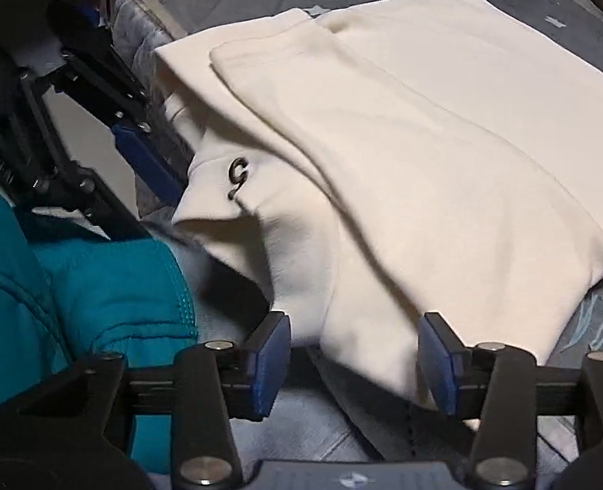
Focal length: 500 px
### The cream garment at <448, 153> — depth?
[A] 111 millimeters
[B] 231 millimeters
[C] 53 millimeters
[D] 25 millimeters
B

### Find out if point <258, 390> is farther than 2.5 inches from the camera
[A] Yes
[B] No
A

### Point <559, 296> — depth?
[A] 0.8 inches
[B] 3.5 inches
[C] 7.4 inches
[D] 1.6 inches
C

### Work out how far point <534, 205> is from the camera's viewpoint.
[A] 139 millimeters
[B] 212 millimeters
B

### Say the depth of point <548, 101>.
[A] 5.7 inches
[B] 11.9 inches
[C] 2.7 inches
B

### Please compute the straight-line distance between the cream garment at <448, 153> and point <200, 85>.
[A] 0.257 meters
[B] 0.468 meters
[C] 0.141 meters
C

